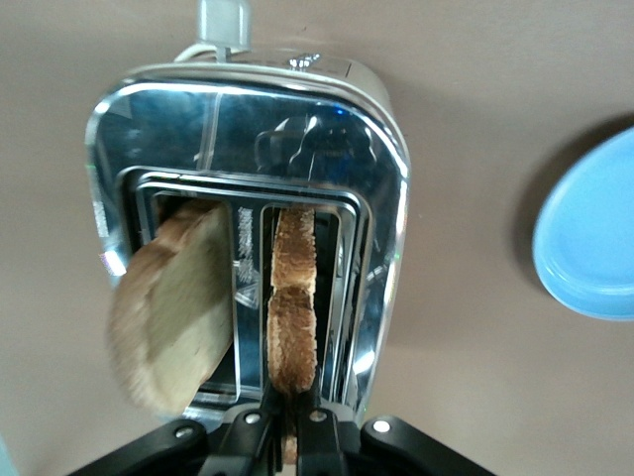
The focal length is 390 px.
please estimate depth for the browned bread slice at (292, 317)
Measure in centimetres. 12.8 cm
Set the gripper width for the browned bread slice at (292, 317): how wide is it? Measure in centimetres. 1.6 cm
